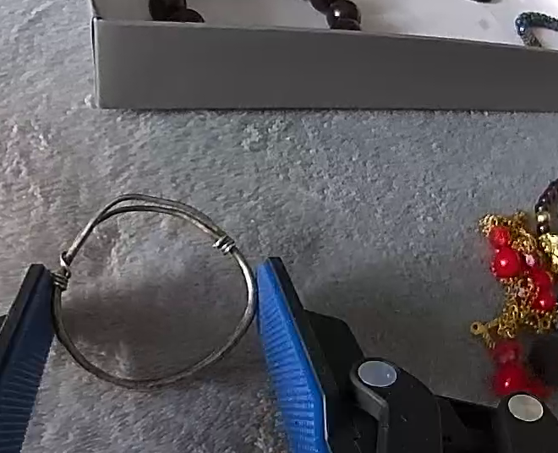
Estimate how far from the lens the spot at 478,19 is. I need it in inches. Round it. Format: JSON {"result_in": 10}
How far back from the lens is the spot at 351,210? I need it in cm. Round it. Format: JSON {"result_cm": 16}
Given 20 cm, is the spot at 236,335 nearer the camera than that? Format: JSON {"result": true}
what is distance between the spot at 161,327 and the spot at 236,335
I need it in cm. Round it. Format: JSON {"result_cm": 2}
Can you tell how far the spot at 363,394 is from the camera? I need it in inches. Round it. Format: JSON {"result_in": 3}
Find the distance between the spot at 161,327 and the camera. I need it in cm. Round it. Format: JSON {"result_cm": 13}
